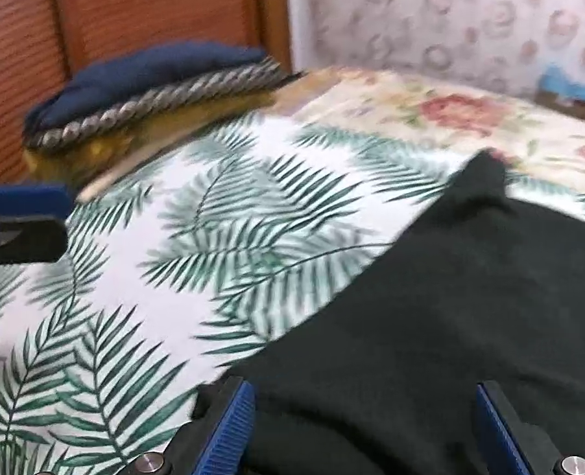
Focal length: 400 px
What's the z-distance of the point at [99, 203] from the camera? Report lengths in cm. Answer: About 35.3 cm from the camera.
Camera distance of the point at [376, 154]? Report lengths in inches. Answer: Maybe 13.7 in.
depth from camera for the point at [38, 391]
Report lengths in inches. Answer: Approximately 7.6 in.
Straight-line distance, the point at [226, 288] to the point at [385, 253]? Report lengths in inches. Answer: About 3.8 in.
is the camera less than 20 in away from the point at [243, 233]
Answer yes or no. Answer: yes
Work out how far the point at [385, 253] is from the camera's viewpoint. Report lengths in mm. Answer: It's about 207 mm away.
